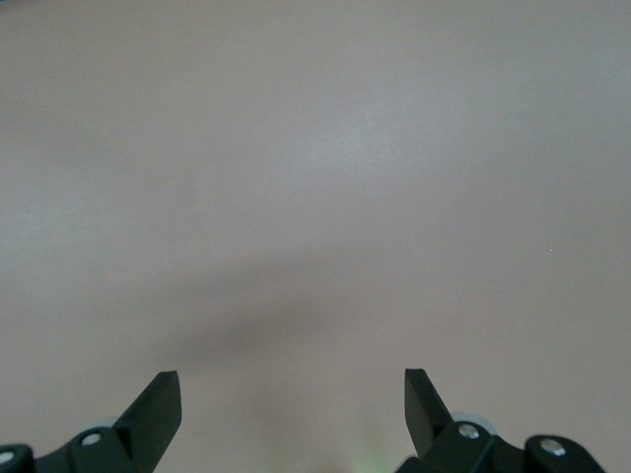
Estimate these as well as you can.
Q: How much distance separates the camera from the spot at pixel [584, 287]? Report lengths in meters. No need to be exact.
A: The depth is 0.66 meters.
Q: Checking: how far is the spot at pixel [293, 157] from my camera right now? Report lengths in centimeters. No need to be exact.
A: Somewhere near 63 centimeters.
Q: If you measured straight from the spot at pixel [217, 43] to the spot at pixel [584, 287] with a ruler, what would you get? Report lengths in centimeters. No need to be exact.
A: ~74 centimeters
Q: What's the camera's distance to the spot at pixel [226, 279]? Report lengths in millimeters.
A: Around 657 millimeters.
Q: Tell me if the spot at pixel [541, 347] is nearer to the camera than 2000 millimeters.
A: Yes.
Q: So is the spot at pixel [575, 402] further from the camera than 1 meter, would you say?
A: No.
